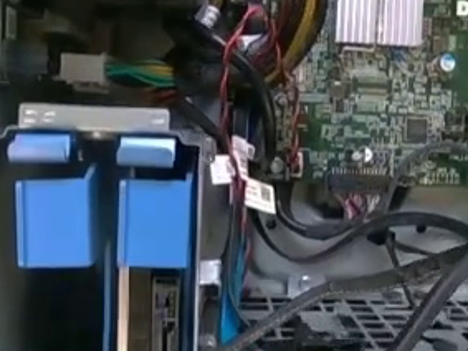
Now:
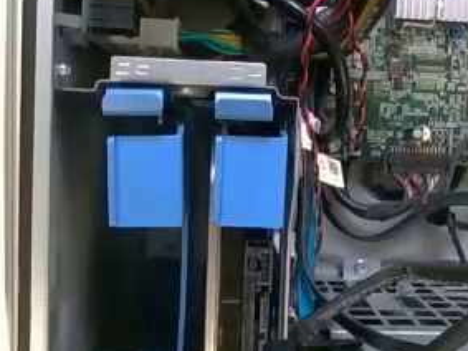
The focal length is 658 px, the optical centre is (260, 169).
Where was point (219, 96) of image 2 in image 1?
[124, 142]
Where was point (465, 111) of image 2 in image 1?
[406, 133]
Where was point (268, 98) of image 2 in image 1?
[171, 143]
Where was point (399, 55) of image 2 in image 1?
[340, 78]
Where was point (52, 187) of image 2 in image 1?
out of view
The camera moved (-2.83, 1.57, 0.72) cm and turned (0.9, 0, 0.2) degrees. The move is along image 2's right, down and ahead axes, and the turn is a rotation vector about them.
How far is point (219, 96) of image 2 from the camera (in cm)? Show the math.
Same point in image 1: (124, 142)
Lens distortion: small
Corrected for the turn = (124, 142) rotated by (-0.9, 0, -0.2) degrees = (124, 153)
Parallax in x = 124 - 219 = -95 px
Pixels from centre = 124 - 260 = -136 px
Depth = (focal length * move right - pixels from centre * move ahead) / parallax = (658 * (-2.83) - (-136) * 0.72) / (-95) = (-1862.14 - (-97.92)) / (-95) = -1764.22 / (-95) = 18.6 cm
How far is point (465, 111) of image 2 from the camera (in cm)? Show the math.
Same point in image 1: (406, 133)
Lens distortion: small
Corrected for the turn = (406, 133) rotated by (-0.9, 0, -0.2) degrees = (406, 143)
Parallax in x = 406 - 465 = -59 px
Pixels from centre = 406 - 260 = 146 px
Depth = (focal length * move right - pixels from centre * move ahead) / parallax = (658 * (-2.83) - 146 * 0.72) / (-59) = (-1862.14 - 105.12) / (-59) = -1967.26 / (-59) = 33.3 cm
